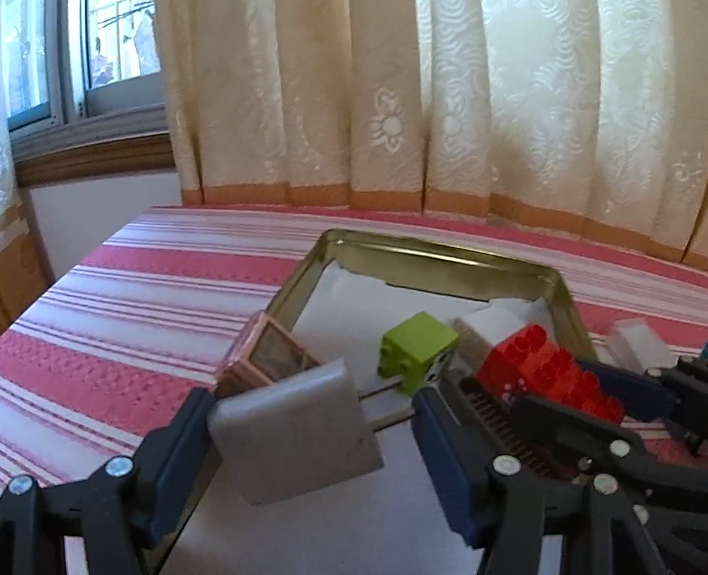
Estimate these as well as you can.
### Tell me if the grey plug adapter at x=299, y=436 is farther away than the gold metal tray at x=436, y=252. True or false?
false

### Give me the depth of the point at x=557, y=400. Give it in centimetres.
roughly 11.6 centimetres

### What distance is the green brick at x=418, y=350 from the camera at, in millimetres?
roughly 202 millimetres

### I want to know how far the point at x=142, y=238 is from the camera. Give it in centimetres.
roughly 39.1 centimetres

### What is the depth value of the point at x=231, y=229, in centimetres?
roughly 41.4 centimetres

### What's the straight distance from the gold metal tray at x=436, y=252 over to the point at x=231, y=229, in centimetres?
roughly 24.9 centimetres

